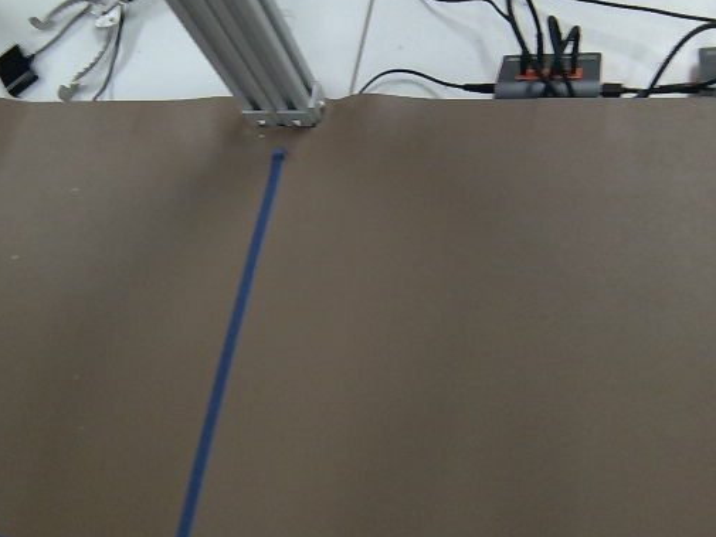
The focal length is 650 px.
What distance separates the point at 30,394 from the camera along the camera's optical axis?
54.1 centimetres

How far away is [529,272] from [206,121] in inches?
12.64

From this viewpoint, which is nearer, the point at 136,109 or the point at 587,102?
the point at 587,102

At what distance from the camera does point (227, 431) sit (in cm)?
48.5

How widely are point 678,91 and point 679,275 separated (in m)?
0.194

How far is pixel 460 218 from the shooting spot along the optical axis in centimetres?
49.6

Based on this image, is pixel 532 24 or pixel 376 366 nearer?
pixel 376 366

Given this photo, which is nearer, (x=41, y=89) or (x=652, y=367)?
(x=652, y=367)

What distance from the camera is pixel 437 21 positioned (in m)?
0.696

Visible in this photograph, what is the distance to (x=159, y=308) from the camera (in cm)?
53.8

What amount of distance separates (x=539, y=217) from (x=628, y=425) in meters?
0.157

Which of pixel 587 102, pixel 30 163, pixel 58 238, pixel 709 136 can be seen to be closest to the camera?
pixel 709 136

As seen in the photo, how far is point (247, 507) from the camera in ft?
1.510

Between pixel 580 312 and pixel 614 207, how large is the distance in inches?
3.24

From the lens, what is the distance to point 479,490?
425 mm

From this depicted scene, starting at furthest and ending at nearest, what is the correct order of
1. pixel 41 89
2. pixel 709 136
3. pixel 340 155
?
pixel 41 89, pixel 340 155, pixel 709 136

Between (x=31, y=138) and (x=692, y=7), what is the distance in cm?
65.3

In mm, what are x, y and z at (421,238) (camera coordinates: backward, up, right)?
(-498, 23, 49)

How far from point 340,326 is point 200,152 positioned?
216 mm

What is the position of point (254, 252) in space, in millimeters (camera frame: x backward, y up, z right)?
(-533, 13, -84)

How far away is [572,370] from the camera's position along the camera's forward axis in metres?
0.437

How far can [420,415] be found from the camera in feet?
1.483

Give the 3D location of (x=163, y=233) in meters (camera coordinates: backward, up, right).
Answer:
(-0.564, 0.031, -0.168)
